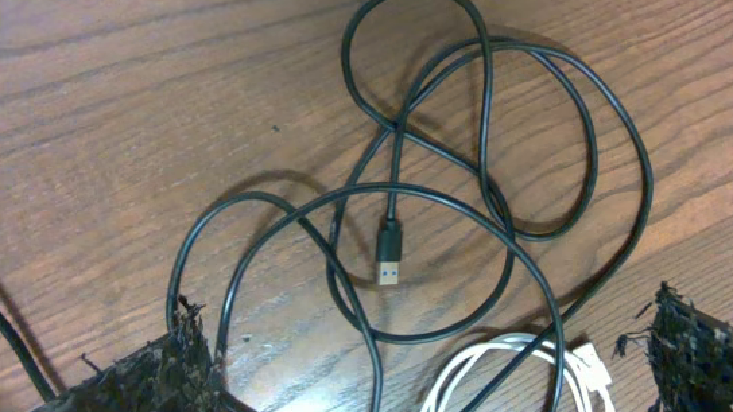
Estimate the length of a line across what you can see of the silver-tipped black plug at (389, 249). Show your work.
True size ≈ 3.7 cm
Edge pixels: (389, 218), (389, 284)
Size in the image = 284 - 218 = 66 px
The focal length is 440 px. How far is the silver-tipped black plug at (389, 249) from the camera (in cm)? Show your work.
Distance from the camera = focal length × true size / size in the image = 440 × 3.7 / 66 = 24.7 cm
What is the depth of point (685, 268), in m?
0.27
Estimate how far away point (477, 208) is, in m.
0.26
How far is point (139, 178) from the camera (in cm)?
23.7
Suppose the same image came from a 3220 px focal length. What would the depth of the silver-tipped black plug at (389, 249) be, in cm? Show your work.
Distance from the camera = focal length × true size / size in the image = 3220 × 3.7 / 66 = 180.5 cm
